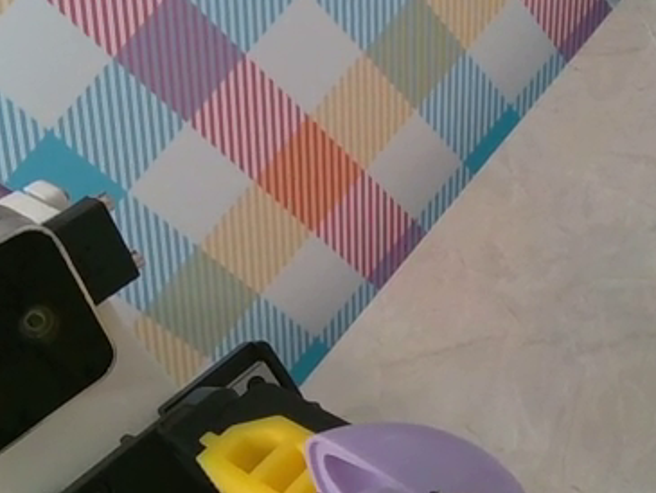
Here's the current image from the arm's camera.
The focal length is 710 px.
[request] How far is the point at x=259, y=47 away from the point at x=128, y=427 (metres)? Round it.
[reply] 0.57
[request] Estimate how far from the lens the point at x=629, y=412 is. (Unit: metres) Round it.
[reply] 0.43
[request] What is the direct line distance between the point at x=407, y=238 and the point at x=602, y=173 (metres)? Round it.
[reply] 0.26
